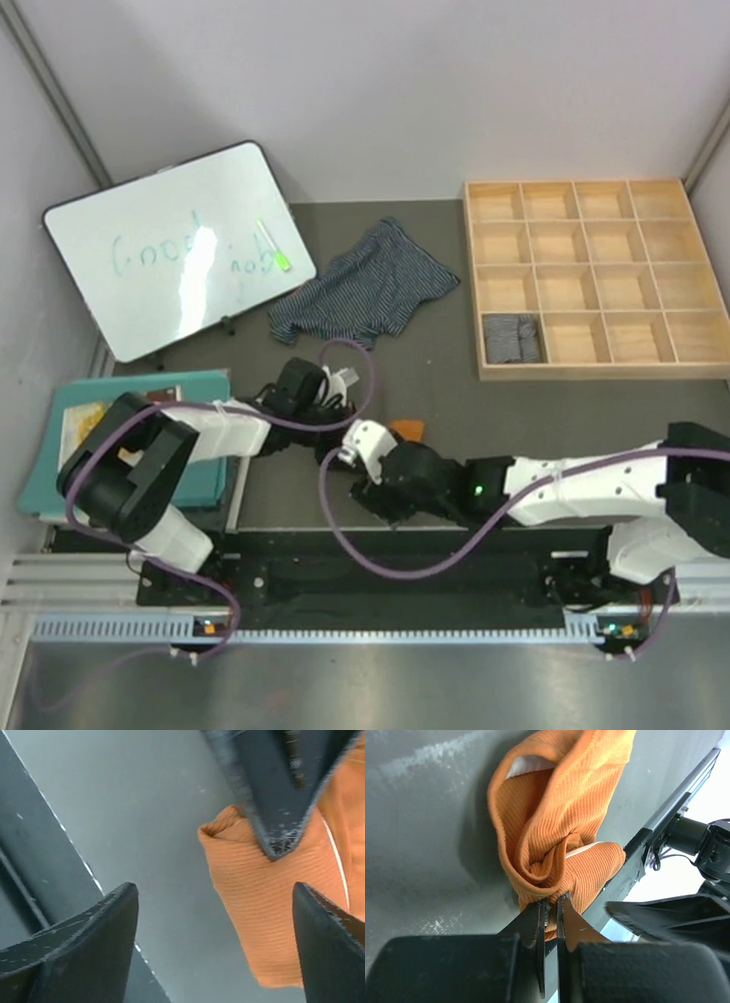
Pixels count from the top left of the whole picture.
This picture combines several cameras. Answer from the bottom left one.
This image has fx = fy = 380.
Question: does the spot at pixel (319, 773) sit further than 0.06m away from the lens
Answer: Yep

